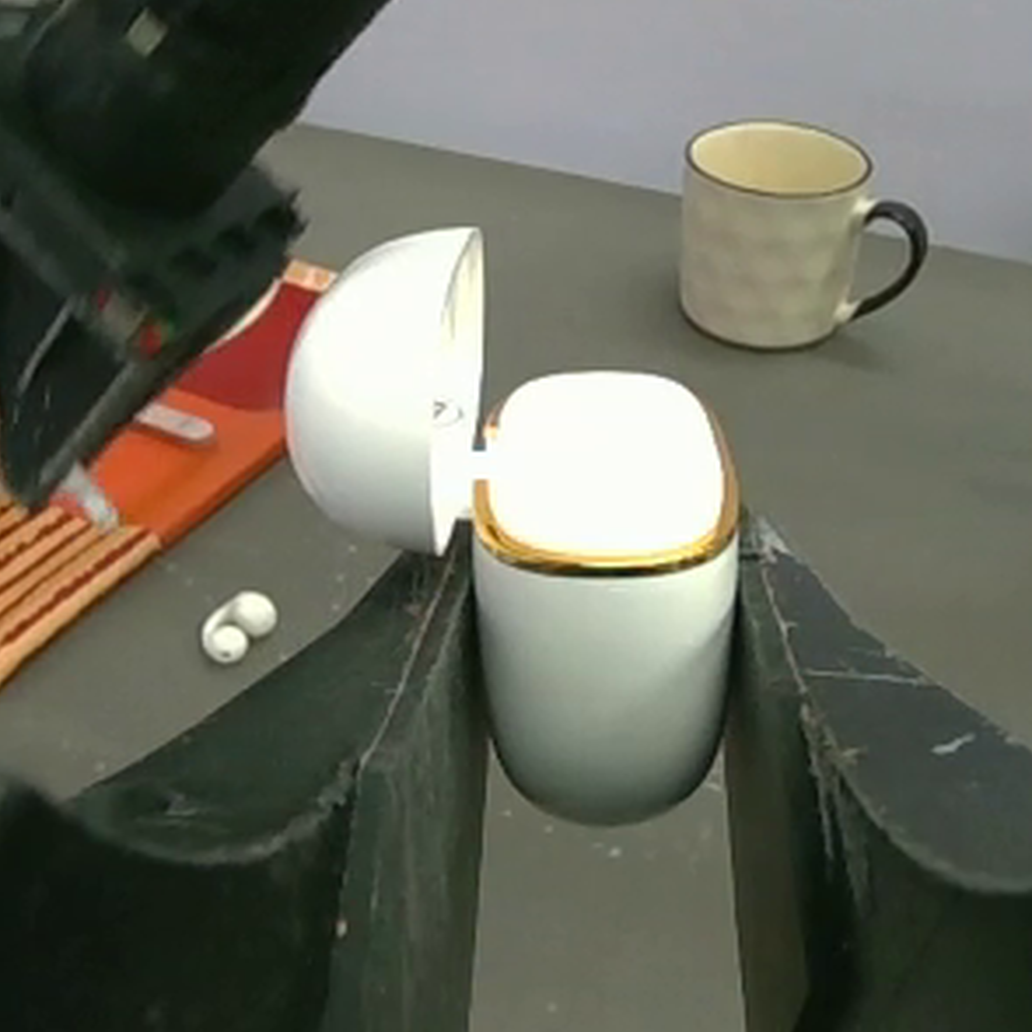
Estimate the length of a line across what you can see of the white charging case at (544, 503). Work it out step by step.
True span ≈ 5.3 cm
Edges: (368, 253), (715, 745)
Span in pixels = sqrt((715 - 368)^2 + (745 - 253)^2) = 602 px
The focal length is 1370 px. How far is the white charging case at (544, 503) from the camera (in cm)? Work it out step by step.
Distance from the camera = focal length * true span / span in pixels = 1370 * 5.3 / 602 = 12.1 cm
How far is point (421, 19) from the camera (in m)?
0.898
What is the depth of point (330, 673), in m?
0.099
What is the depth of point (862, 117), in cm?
82.2
